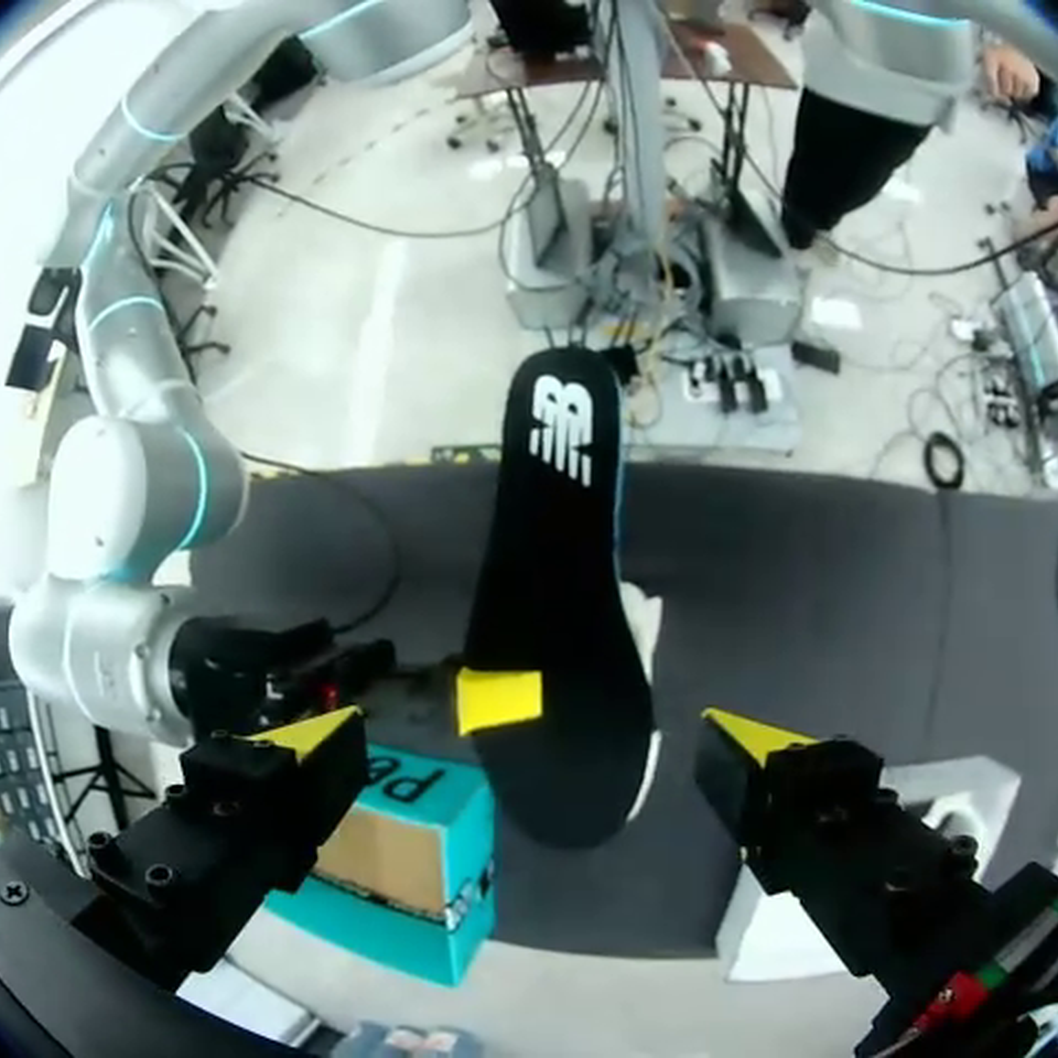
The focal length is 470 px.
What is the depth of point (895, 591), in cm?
44.8
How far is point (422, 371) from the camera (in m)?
1.481
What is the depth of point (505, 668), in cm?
20.7
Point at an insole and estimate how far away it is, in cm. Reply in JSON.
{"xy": [565, 770], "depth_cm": 20.5}
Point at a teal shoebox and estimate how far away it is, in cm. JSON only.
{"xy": [397, 891], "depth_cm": 55.0}
